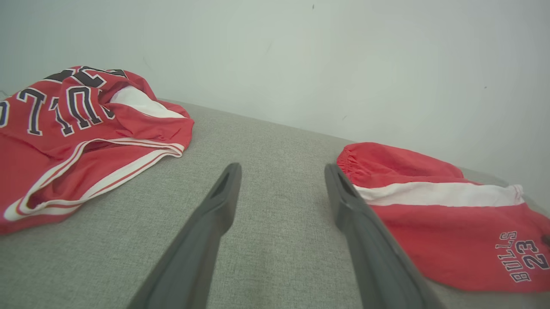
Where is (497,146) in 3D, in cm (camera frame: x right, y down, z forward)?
(77.5, -5.6, 68.0)

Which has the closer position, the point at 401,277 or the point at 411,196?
the point at 401,277

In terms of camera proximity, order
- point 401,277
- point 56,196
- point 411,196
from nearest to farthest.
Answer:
point 401,277, point 56,196, point 411,196

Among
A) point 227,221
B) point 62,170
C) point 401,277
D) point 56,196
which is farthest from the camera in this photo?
point 62,170

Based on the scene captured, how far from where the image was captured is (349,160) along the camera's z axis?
31.7 cm

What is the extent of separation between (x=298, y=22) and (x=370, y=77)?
0.793 feet

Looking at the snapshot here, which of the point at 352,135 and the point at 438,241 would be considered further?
the point at 352,135

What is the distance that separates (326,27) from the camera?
19.98 inches

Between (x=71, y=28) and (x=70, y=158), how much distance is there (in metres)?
0.54

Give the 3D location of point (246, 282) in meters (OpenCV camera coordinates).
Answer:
(-0.023, 0.100, 0.171)

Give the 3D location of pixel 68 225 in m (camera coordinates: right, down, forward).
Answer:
(-0.180, 0.054, 0.173)

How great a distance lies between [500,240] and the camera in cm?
21.6

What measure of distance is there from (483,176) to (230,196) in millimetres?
699

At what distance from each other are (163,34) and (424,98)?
0.74 metres

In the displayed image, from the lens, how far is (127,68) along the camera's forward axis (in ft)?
1.82

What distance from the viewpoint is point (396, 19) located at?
497 millimetres

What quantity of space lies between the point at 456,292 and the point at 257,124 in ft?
1.23

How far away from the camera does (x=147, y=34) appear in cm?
51.4

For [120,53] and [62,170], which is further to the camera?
[120,53]

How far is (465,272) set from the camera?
20.5cm

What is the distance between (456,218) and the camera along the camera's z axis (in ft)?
0.72

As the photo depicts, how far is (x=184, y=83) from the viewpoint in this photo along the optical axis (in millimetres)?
577

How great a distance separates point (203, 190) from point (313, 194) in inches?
5.28
